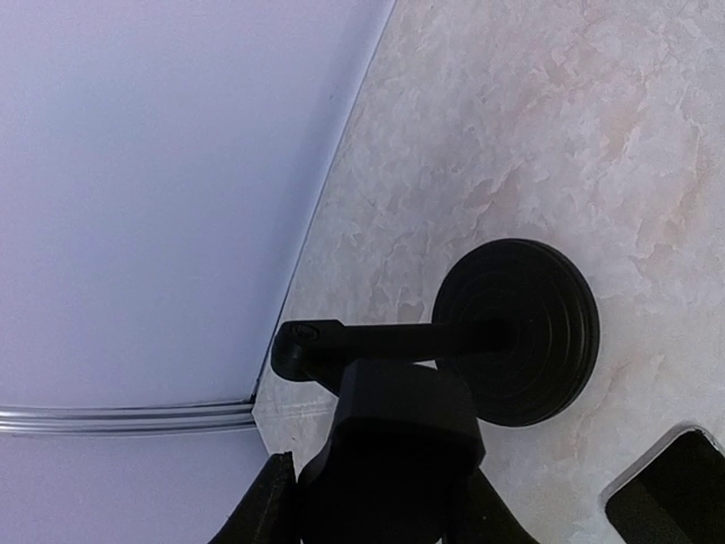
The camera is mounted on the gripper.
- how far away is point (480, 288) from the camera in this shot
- ~23.8 centimeters.
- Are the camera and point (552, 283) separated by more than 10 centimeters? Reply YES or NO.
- YES.
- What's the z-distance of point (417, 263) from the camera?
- ~30.6 centimeters.
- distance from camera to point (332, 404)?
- ~39.3 centimeters.
